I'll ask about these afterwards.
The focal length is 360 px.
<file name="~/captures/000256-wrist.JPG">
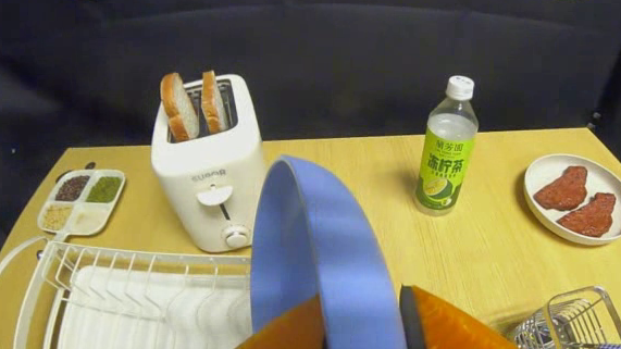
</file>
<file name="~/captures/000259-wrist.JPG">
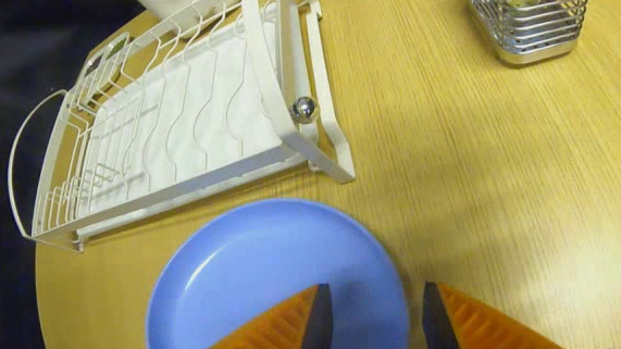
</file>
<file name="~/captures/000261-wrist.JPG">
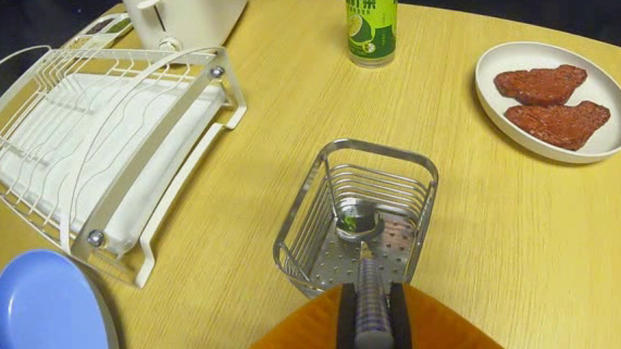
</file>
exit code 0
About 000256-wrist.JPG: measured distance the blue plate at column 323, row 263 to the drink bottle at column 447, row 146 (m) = 0.31
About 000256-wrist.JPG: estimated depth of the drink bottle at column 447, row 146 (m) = 0.37
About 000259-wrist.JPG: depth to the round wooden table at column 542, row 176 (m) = 0.19
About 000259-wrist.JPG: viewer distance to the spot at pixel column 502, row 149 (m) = 0.21
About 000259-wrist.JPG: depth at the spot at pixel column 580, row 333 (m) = 0.14
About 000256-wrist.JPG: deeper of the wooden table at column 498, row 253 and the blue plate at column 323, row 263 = wooden table
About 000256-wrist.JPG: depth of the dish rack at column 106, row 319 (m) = 0.34
